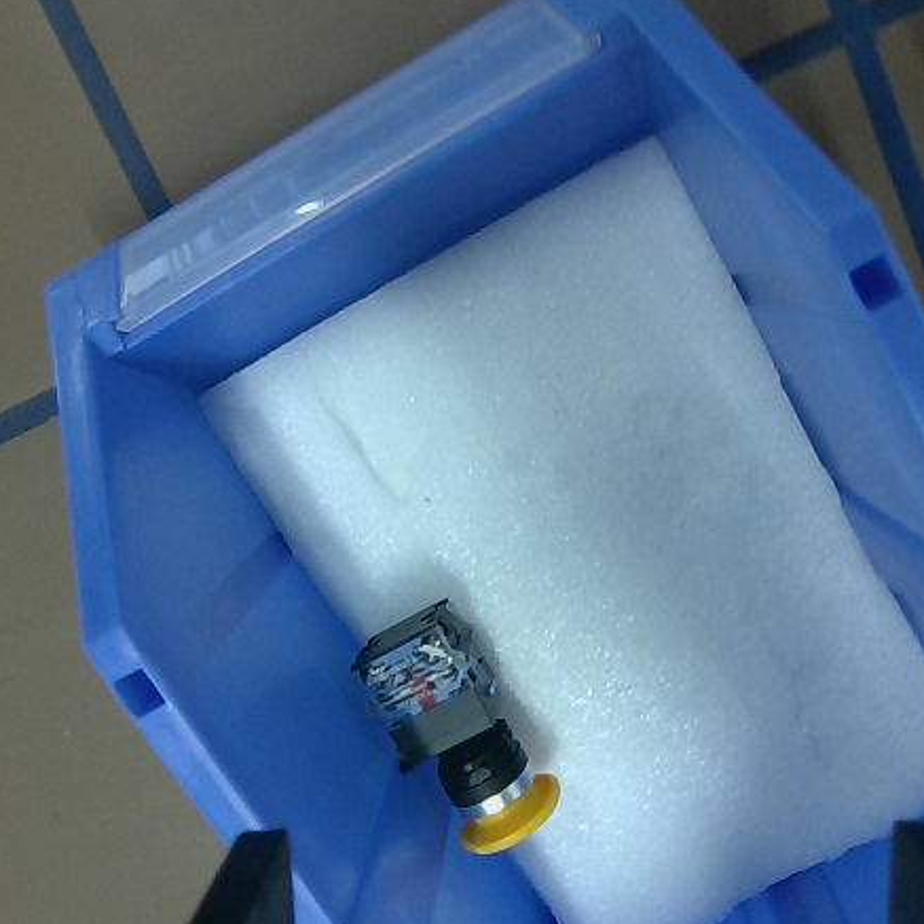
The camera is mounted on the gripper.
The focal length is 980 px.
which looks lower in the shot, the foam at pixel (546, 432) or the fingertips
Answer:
The fingertips.
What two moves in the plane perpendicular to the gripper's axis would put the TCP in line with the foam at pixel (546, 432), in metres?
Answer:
right by 0.001, up by 0.062
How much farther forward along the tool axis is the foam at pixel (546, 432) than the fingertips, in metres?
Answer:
0.171
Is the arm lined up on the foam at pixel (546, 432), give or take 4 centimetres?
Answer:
No.
